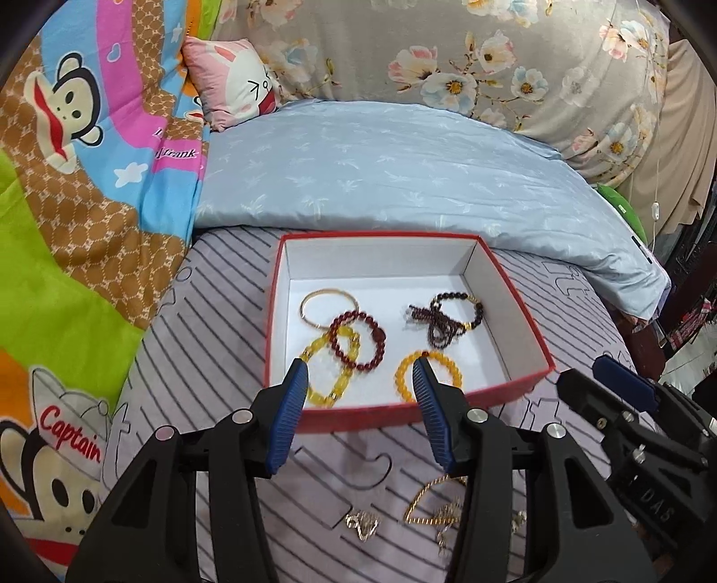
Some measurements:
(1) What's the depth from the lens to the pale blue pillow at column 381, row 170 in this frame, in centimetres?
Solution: 46.9
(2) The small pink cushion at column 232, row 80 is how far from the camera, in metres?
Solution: 0.569
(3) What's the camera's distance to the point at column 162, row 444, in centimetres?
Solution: 5.8
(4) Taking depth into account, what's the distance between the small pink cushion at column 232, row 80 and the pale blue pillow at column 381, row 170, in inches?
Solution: 22.9
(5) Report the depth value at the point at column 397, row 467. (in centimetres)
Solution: 18.6
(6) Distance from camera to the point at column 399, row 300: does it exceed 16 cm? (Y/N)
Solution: Y
